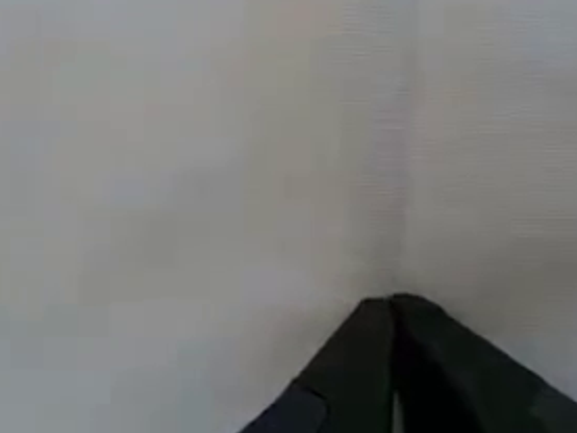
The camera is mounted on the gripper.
Comparing the surface at (557, 209) with the surface at (42, 396), the nearer to the camera is the surface at (557, 209).
Checking the surface at (36, 209) against the surface at (417, 38), the farther from the camera turns out to be the surface at (36, 209).
The distance from the camera to the surface at (46, 196) is 14.1 cm.
